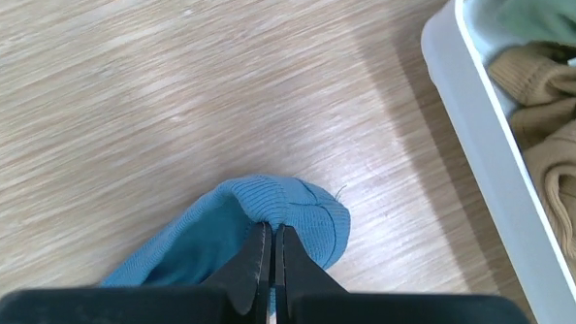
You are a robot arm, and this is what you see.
If the goal is to get the cloth seen at (546, 9) nearer the photo's vertical midline, should I tap its left or right side?
=> right
Does the cloth seen at (546, 9) come after or before the image centre in a left-to-right scan?
=> after
